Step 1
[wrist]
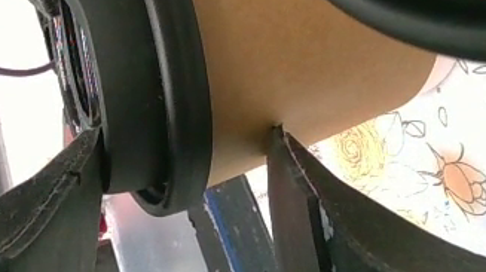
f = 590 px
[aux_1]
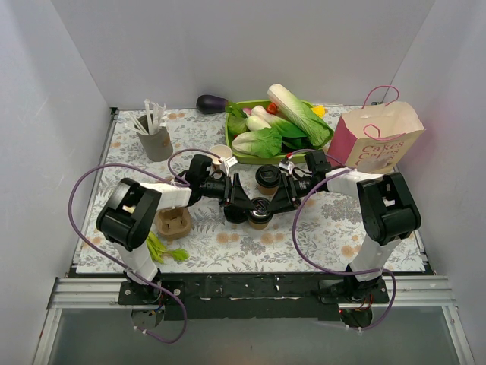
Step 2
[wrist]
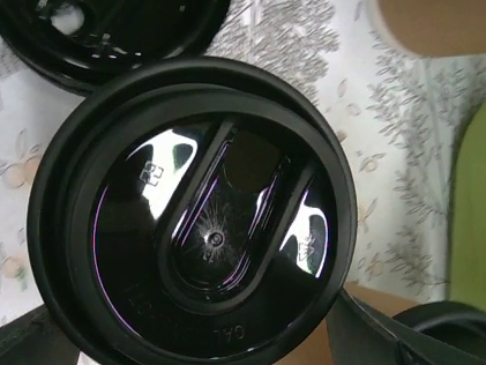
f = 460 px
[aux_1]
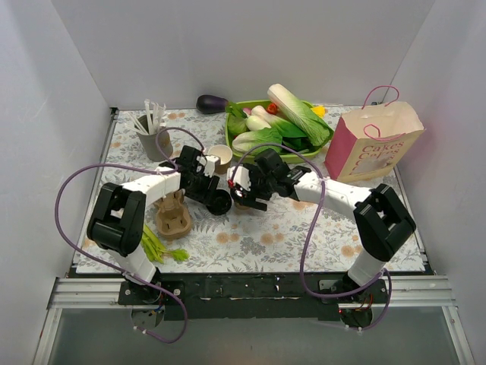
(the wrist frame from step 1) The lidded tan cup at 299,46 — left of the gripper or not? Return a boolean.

false

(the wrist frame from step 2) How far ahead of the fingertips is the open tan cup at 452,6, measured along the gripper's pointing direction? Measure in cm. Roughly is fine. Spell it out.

eleven centimetres

